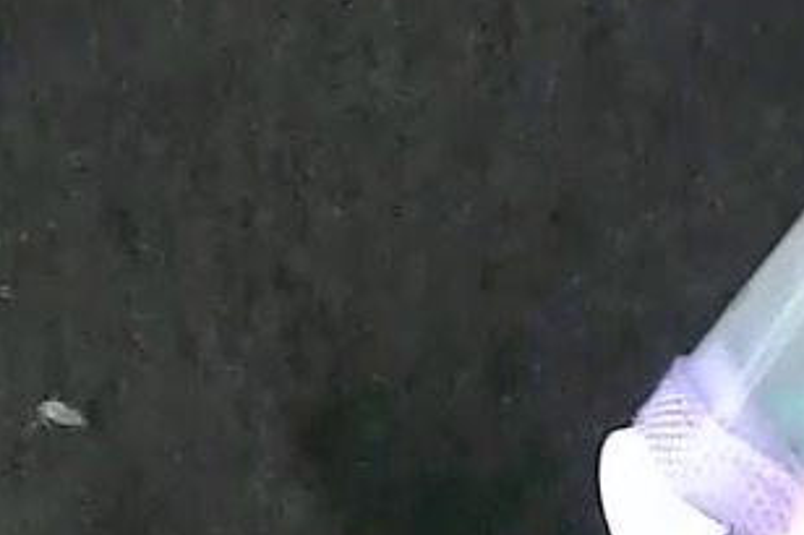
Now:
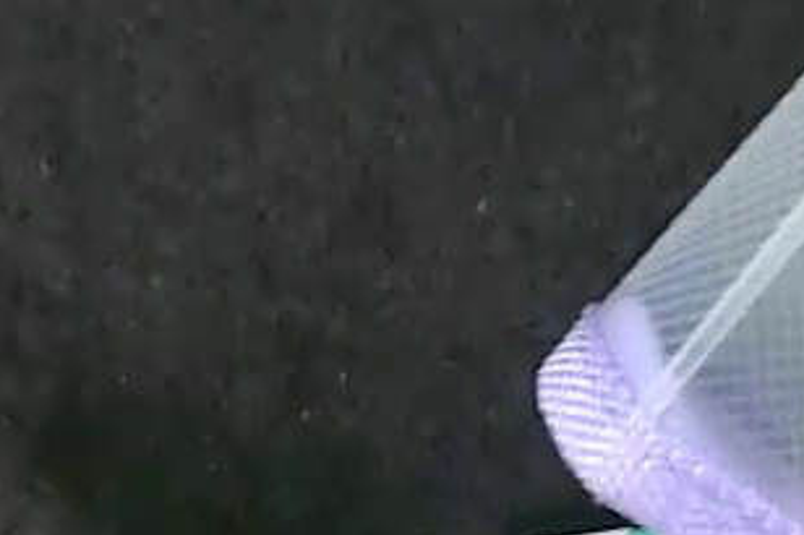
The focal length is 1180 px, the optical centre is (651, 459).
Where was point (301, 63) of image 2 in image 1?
[522, 116]
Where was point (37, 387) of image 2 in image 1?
[312, 386]
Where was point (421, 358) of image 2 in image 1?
[598, 347]
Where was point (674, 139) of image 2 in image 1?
[800, 148]
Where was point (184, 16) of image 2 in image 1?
[444, 90]
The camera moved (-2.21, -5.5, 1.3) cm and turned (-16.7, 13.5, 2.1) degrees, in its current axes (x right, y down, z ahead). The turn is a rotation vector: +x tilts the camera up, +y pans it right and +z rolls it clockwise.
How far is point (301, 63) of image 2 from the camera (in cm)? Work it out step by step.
In image 1: (522, 116)
Lens distortion: small
Corrected for the turn = (522, 116) rotated by (16.7, -13.5, -2.1) degrees = (160, -332)
Disparity in y = -332 - 63 = -395 px
Pixels from centre = -332 - 459 = -791 px
Depth = (focal length * move down - pixels from centre * move ahead) / disparity = (1180 * (-5.5) - (-791) * 1.3) / (-395) = (-6490 - (-1028.3)) / (-395) = -5461.7 / (-395) = 13.8 cm
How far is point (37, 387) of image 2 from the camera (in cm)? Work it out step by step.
In image 1: (312, 386)
Lens distortion: small
Corrected for the turn = (312, 386) rotated by (16.7, -13.5, -2.1) degrees = (-65, 14)
Disparity in y = 14 - 387 = -373 px
Pixels from centre = 14 - 459 = -445 px
Depth = (focal length * move down - pixels from centre * move ahead) / disparity = (1180 * (-5.5) - (-445) * 1.3) / (-373) = (-6490 - (-578.5)) / (-373) = -5911.5 / (-373) = 15.8 cm
